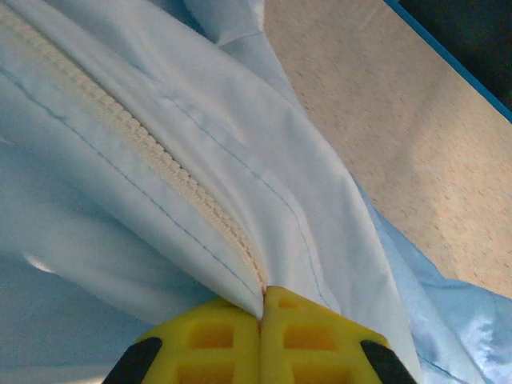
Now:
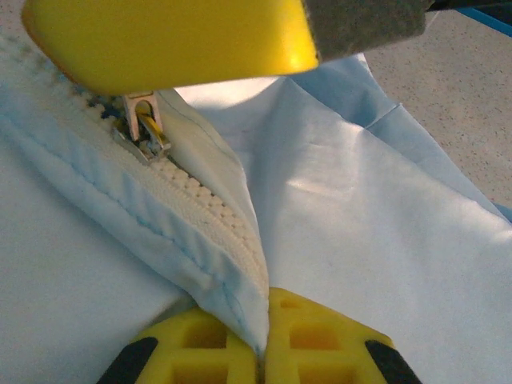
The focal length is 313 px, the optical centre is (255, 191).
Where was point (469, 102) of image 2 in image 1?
[380, 87]
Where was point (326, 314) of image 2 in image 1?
on the gripper
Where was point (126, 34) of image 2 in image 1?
out of view
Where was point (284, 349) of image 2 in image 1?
on the gripper
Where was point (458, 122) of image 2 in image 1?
[365, 99]
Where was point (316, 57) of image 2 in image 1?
moved
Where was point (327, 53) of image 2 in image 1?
moved
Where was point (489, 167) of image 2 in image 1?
[377, 140]
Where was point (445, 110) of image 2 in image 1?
[357, 87]
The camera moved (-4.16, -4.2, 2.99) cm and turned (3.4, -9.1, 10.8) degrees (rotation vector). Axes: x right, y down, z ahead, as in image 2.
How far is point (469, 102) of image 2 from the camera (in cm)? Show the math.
In image 1: (380, 87)
Lens distortion: small
Without the rotation = (380, 87) rotated by (-3.4, 9.1, -10.8) degrees = (416, 73)
Shift in x = 416 − 469 = -53 px
Pixels from centre = 416 − 255 = 161 px
Depth = (focal length × move right − pixels from centre × move ahead) ÷ shift = (313 × (-4.16) − 161 × 2.99) ÷ (-53) = (-1302.08 − 481.39) ÷ (-53) = -1783.47 ÷ (-53) = 33.7 cm
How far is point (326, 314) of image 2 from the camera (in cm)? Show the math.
In image 1: it moves with the camera, so can't triangulate
Depth by eye ≈ 7.2 cm
